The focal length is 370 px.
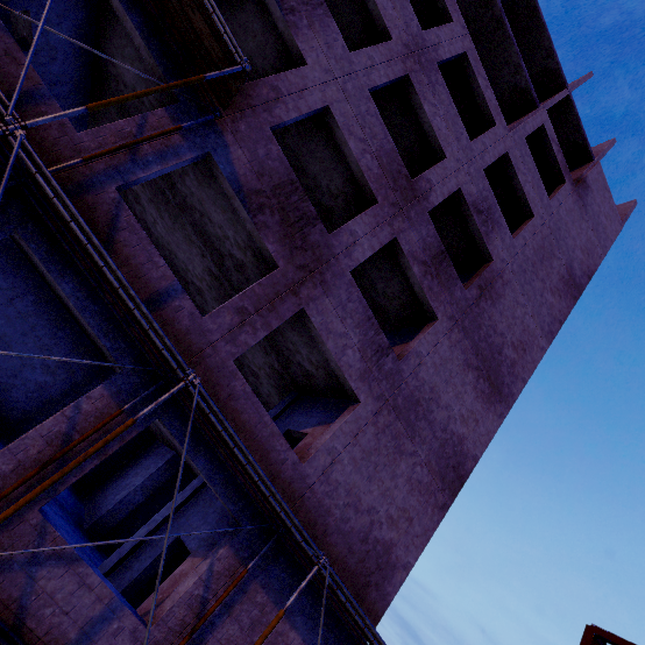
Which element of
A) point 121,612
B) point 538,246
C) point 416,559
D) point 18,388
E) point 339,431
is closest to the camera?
point 121,612

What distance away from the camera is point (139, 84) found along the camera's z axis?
9224mm

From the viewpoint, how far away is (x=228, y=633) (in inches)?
278

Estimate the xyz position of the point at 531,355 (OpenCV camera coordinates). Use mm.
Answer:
(7948, 1280, 14684)

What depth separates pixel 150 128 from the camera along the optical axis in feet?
24.1

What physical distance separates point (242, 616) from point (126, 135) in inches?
383

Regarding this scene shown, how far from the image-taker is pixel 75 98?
435 inches

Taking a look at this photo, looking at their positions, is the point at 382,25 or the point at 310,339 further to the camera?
the point at 382,25

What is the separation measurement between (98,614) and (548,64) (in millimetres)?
27358

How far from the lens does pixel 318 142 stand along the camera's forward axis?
1167cm

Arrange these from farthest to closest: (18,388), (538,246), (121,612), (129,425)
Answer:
(538,246) > (18,388) > (121,612) > (129,425)

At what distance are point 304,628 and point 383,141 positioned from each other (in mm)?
12651

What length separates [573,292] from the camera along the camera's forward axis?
17.3 meters

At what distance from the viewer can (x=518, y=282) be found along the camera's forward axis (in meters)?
14.8

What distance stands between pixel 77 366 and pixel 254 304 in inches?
342

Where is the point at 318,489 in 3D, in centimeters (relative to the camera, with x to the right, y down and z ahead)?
(-11, 389, 860)

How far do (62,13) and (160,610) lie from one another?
501 inches

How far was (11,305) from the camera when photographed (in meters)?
11.8

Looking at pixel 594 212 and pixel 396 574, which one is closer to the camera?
pixel 396 574

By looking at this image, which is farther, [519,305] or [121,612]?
[519,305]

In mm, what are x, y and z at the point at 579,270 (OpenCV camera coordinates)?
(11810, -2380, 17938)

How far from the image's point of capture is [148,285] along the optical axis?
22.9 feet

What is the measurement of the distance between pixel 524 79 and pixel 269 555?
69.7 ft
